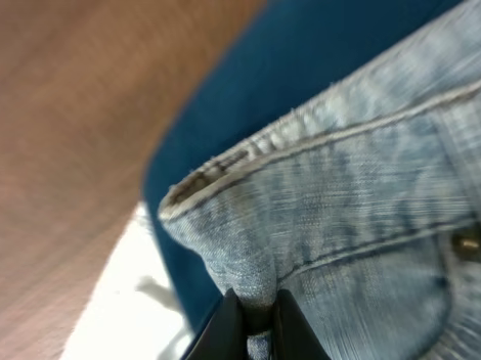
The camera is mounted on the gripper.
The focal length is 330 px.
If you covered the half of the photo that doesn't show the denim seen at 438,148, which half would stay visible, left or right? right
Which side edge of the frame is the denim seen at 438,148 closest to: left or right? right
